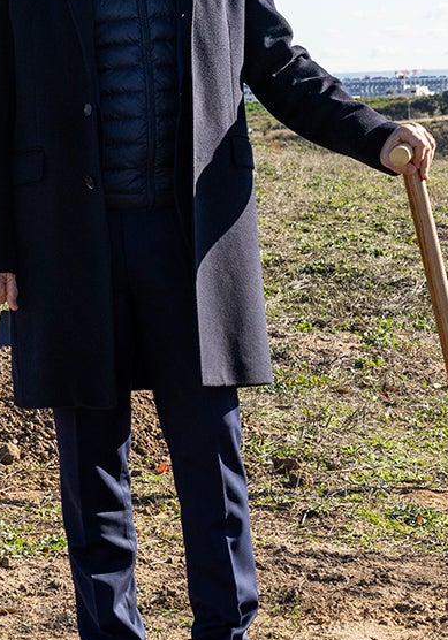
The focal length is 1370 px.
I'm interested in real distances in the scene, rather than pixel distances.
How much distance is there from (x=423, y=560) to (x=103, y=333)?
1.93 metres

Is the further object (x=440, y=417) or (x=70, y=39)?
(x=440, y=417)

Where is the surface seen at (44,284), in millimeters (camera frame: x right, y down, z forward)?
(-434, -86, 3367)

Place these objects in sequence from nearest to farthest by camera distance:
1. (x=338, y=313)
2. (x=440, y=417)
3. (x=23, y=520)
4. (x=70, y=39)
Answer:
(x=70, y=39), (x=23, y=520), (x=440, y=417), (x=338, y=313)

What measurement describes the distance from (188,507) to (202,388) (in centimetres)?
31

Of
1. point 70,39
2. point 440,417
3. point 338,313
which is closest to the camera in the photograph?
point 70,39

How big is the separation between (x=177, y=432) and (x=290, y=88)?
908 millimetres

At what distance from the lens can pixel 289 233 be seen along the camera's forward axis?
10502mm

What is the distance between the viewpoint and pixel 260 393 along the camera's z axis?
7.02 m

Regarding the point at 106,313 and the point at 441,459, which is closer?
the point at 106,313

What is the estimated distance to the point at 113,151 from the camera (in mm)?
3321

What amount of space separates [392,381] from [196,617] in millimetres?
3760

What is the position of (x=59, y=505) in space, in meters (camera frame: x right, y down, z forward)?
(-0.67, 0.76, 5.66)

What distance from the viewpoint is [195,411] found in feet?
11.1

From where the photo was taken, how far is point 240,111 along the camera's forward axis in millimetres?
3430

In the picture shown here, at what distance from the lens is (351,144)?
3.23 m

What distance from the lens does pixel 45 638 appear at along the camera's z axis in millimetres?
4245

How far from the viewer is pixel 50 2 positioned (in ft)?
10.8

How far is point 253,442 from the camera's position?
622 centimetres

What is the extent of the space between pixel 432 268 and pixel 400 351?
476cm

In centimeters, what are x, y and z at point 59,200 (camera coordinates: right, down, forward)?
(-39, -29, 331)

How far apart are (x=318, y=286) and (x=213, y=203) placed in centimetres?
566

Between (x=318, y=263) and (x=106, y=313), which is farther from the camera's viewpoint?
(x=318, y=263)
